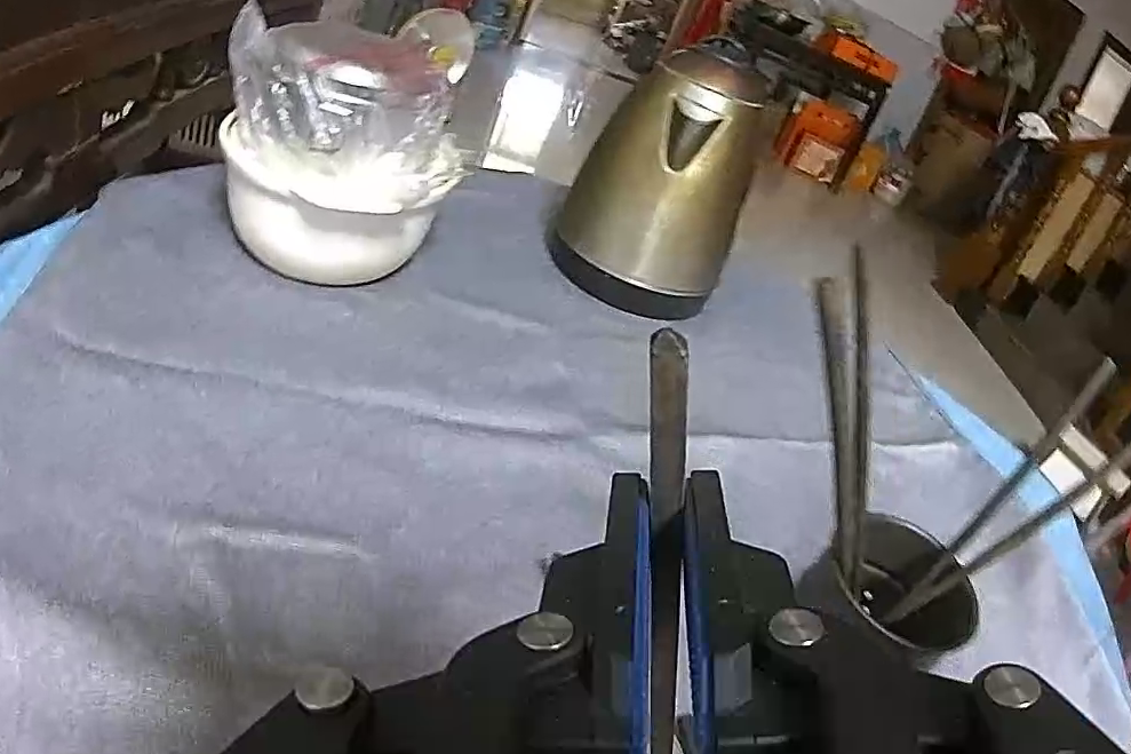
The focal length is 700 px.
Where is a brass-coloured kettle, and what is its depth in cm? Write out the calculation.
Position in the image: (667, 180)
Endpoints: (606, 304), (745, 47)
Size in the image = √((745 - 606)² + (304 - 47)²) = 292 px
Real size ≈ 24.5 cm
Depth = focal length × real size / size in the image = 700 × 24.5 / 292 = 58.7 cm
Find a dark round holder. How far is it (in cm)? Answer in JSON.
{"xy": [918, 609], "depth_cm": 29.2}
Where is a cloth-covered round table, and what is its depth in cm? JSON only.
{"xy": [198, 466], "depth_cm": 28.5}
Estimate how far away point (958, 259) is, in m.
3.26
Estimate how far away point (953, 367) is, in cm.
248.2
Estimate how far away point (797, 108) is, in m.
4.20
